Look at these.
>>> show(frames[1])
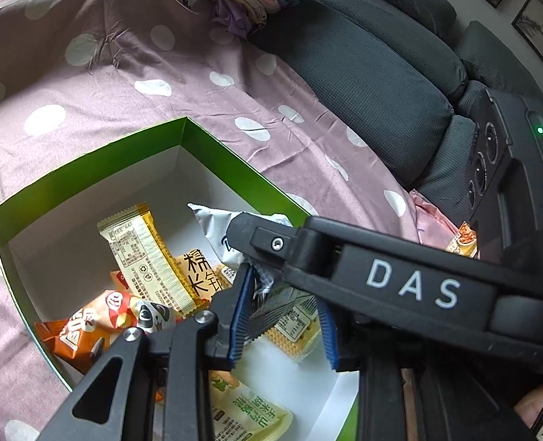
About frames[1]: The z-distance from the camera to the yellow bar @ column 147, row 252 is 15.0 cm.
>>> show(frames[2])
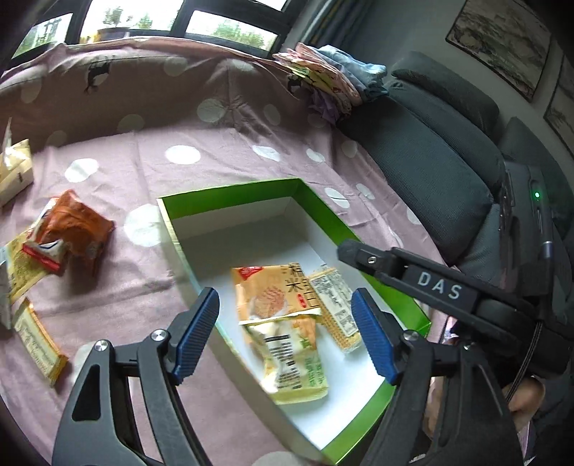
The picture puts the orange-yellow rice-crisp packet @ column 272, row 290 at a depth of 21.8 cm.
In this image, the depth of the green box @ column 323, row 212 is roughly 29.6 cm.
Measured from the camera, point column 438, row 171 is 60.9 cm away.
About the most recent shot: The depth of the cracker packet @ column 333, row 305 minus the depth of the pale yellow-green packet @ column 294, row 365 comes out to 8.3 cm.
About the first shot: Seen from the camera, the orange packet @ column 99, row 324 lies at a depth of 8.0 cm.
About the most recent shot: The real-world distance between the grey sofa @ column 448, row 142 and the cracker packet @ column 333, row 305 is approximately 82.2 cm.
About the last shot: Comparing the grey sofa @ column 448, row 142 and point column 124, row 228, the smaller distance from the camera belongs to point column 124, row 228.
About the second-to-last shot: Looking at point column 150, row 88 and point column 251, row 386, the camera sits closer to point column 251, row 386.
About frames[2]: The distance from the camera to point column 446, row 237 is 58.2 cm.
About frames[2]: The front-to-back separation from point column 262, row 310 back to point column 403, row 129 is 47.5 cm.
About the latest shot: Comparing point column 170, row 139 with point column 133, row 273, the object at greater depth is point column 170, row 139.
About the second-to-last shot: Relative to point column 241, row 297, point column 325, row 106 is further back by 47.2 cm.
